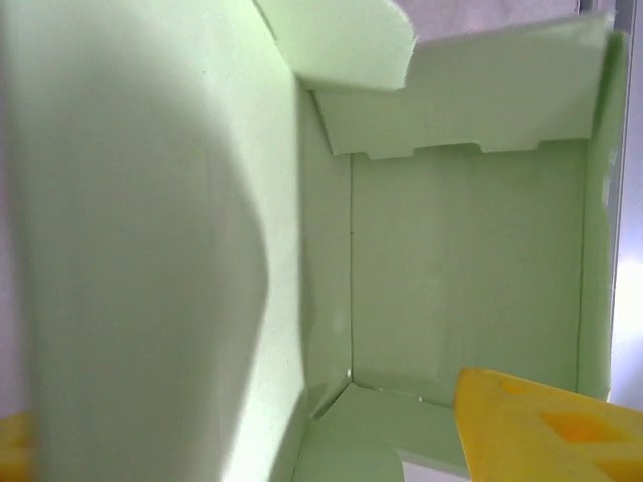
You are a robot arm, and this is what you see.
how far is the spot at (531,160) from the spot at (485,230) in real life
I need it in centimetres.
3.2
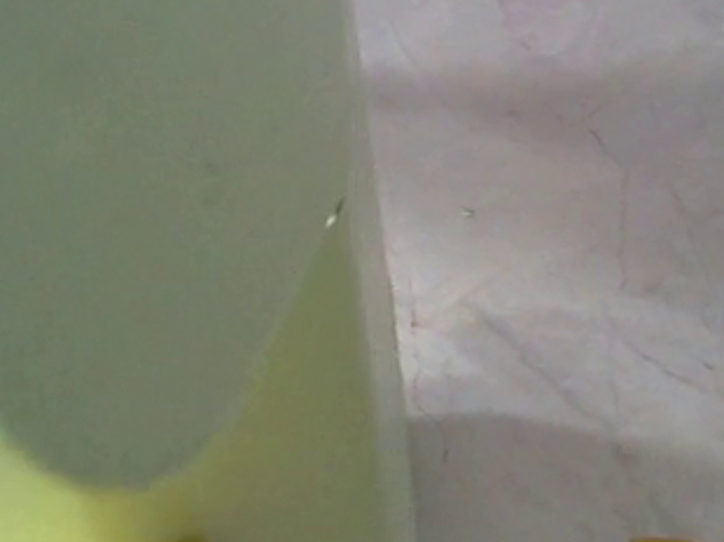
how far is the spot at (538,307) from the spot at (64,113) in real life
I need it in centimetres.
23.1
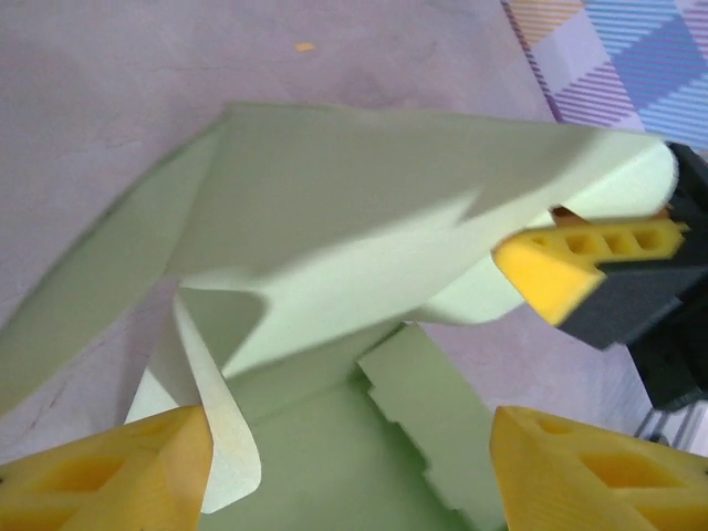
how far is the spot at (259,32) from the spot at (482,103) in real life
I need it in centimetres.
28.2
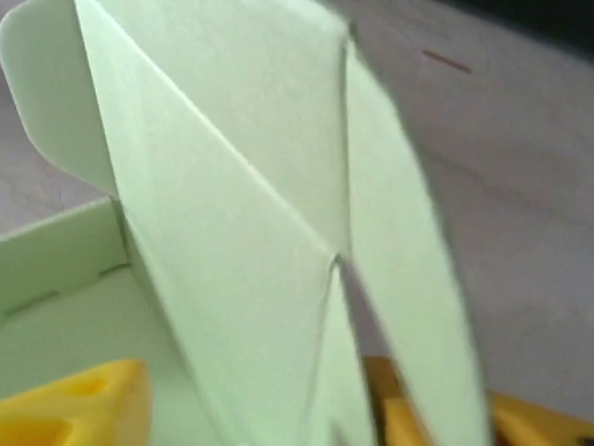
how far is the spot at (294,237) from the spot at (528,143) in real life
I need it in centimetres.
32.0
